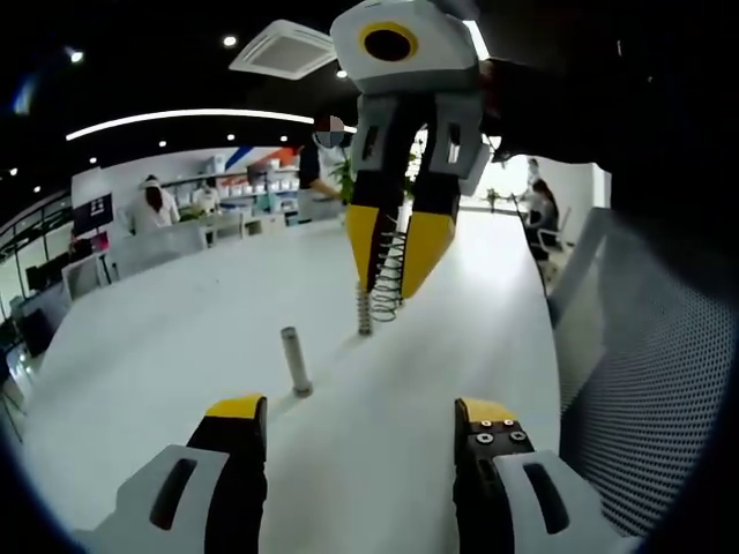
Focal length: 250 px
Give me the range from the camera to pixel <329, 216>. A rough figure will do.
1.61 m
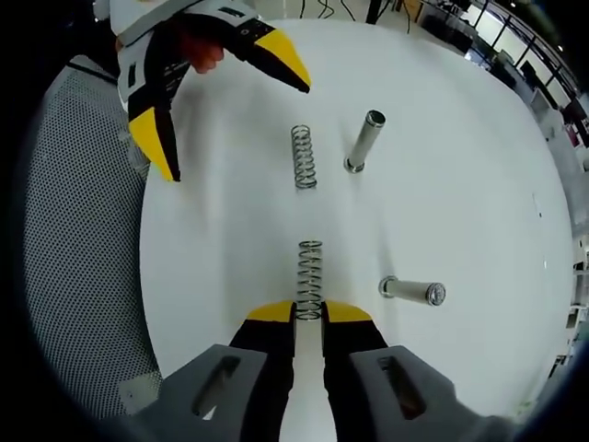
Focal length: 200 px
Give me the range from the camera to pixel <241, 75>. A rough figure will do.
0.19 m
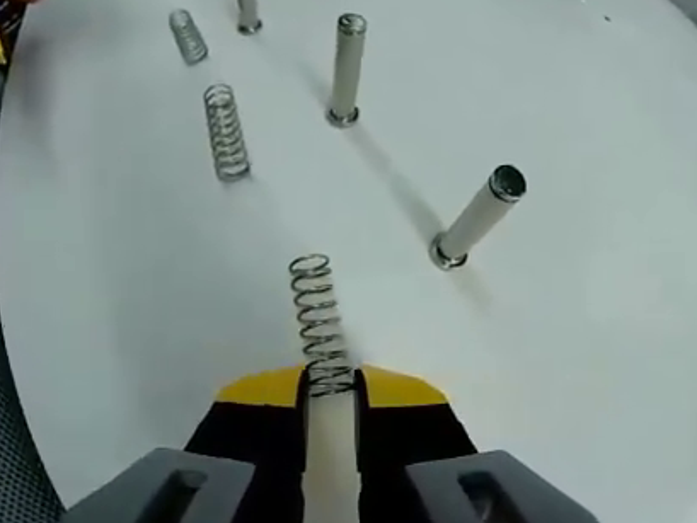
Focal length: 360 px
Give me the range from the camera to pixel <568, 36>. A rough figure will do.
0.24 m
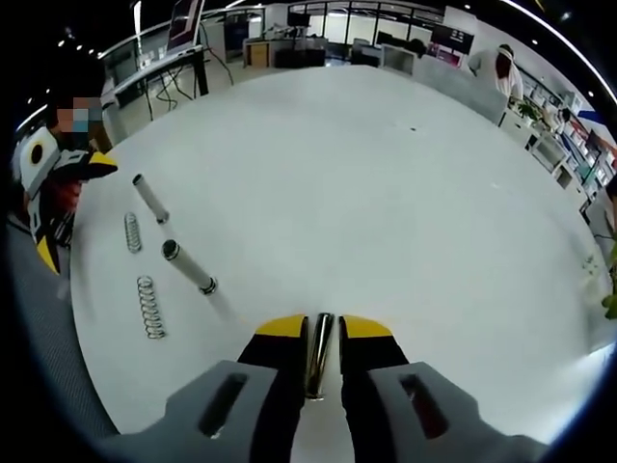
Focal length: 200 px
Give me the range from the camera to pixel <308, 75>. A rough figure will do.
0.51 m
